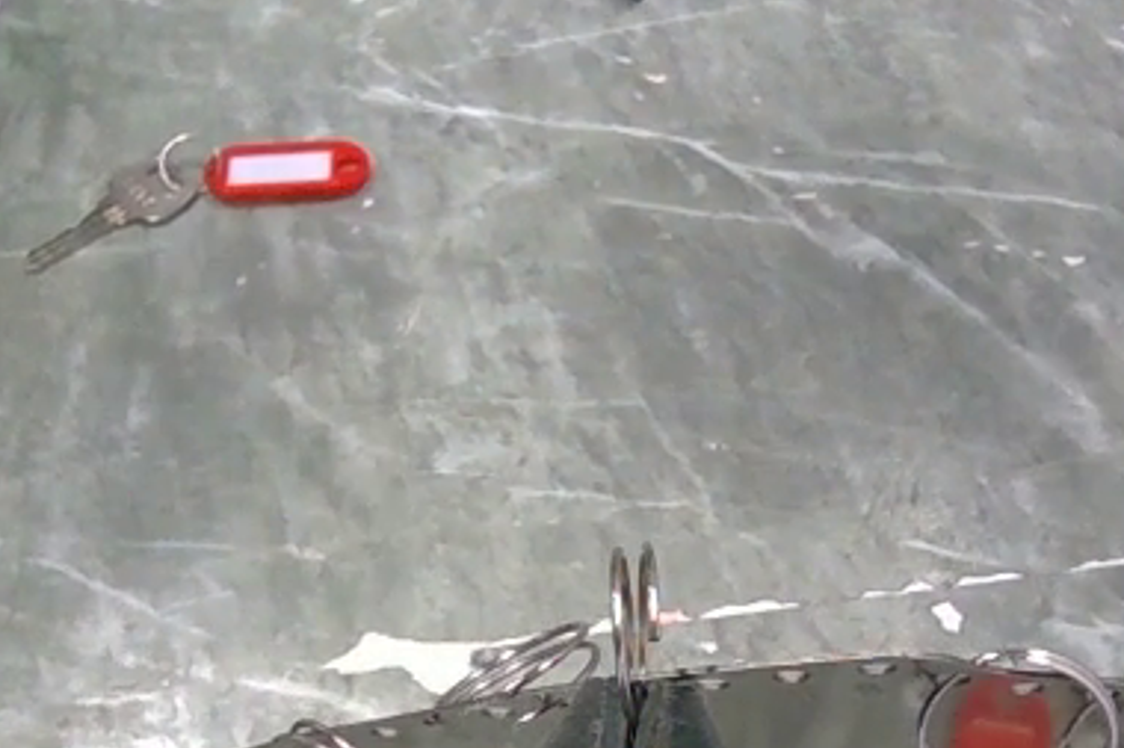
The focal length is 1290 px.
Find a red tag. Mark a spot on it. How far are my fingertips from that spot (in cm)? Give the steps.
Where the fingertips would meet: at (644, 717), depth ~ 14.9 cm
Red tag: at (309, 170), depth ~ 38.3 cm
Forward = object depth - fingertip depth = 38.3 - 14.9 = 23.4 cm
Right of the fingertips ~ -11.0 cm
Down from the fingertips ~ -13.4 cm
Straight-line distance = sqrt(forward**2 + right**2 + down**2) = sqrt(23.4**2 + (-11.0)**2 + (-13.4)**2) = 29.1 cm
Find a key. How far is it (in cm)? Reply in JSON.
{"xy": [143, 199], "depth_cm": 37.8}
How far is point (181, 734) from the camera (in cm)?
29.9
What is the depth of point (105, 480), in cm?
33.1
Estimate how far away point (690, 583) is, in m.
0.323
